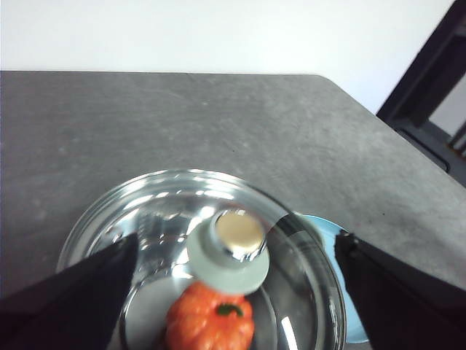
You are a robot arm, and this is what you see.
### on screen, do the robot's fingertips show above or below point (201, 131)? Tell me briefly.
The robot's fingertips appear below point (201, 131) in the picture.

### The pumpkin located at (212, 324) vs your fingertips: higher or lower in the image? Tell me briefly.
The pumpkin located at (212, 324) is lower in the image.

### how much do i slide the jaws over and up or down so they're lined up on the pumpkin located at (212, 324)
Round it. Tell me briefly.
About 2 cm left and 15 cm down.

